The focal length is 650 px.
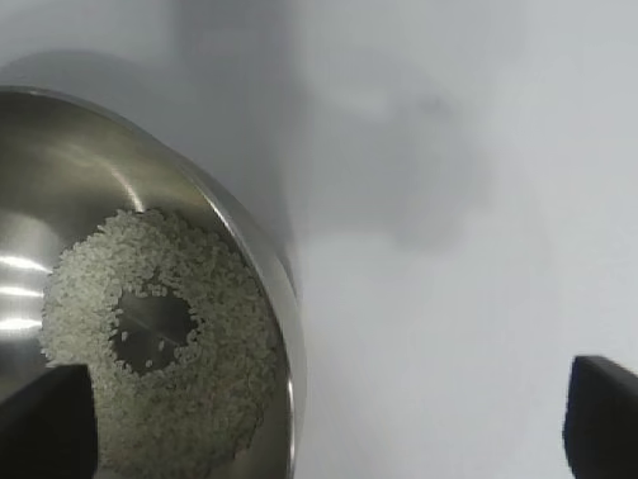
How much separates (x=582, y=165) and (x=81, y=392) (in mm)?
206

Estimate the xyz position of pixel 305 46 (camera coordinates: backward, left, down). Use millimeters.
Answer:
(-280, 6, -83)

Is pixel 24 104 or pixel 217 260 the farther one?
pixel 217 260

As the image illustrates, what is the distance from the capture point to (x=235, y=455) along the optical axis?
271mm

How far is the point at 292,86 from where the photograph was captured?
11.10 inches

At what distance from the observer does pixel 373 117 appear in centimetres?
27.3

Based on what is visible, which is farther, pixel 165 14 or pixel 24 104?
pixel 165 14

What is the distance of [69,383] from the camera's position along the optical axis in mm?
110

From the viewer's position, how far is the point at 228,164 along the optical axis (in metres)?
0.290

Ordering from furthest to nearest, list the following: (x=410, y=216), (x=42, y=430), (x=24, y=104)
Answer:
(x=410, y=216)
(x=24, y=104)
(x=42, y=430)

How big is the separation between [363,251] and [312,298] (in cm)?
3.0

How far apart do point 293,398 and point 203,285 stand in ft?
0.374

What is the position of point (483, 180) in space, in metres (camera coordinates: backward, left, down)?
(-0.262, -0.066, -0.024)

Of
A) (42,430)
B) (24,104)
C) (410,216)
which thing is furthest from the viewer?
(410,216)

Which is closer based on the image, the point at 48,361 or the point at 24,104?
the point at 24,104

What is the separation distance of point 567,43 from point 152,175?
174mm

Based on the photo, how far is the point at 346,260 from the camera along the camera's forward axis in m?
0.277

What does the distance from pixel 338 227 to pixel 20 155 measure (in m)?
0.128

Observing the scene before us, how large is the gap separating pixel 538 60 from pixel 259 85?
116mm

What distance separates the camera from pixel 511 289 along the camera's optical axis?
26.0 cm

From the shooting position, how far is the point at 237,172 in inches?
11.38

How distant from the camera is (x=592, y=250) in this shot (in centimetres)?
25.2

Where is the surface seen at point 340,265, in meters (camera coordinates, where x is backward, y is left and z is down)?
(-0.278, -0.009, 0.011)
